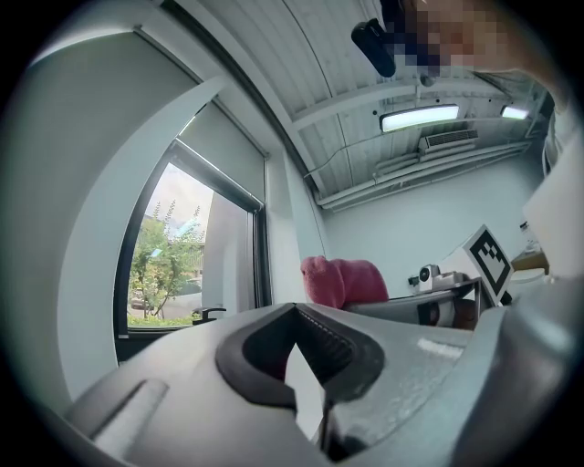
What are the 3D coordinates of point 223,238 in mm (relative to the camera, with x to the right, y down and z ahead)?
(-685, 44, 1250)

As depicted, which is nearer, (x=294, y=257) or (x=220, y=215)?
(x=294, y=257)

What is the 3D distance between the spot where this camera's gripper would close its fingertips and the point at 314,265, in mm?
32

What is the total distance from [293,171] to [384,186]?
1.478 metres

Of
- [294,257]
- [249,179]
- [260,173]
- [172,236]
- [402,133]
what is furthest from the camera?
[172,236]

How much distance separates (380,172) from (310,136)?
46.12 inches

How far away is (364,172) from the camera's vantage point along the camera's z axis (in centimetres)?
210.3

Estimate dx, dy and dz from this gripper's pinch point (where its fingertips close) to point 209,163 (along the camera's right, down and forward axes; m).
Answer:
(-0.463, -0.433, 0.519)

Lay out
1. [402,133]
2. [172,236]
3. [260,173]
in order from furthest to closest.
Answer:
[172,236]
[402,133]
[260,173]

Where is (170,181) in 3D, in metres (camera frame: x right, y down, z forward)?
(-2.349, -0.992, 2.008)

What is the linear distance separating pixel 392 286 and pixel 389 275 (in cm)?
17.5

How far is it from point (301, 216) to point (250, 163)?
2.009ft

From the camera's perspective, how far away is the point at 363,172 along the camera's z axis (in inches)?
82.69

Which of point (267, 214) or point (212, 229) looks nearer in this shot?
point (267, 214)

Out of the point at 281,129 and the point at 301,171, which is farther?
the point at 301,171

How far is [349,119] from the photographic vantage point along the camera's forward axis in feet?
4.240

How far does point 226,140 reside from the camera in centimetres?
80.7

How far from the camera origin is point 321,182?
197.8 centimetres

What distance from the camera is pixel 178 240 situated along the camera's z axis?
81.47 inches

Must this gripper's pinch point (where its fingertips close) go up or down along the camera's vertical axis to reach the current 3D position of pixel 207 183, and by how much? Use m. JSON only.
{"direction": "up", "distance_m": 0.336}

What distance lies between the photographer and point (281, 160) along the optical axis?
47.04 inches

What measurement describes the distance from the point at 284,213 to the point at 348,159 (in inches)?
62.01

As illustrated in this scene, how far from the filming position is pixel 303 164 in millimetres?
1729

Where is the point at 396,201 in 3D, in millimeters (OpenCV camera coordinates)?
(1792, -575, 2048)

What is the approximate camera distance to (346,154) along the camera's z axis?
5.773 ft

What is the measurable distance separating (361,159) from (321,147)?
0.705 metres

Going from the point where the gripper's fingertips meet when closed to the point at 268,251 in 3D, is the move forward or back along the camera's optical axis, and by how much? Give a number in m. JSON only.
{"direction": "forward", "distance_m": 0.819}
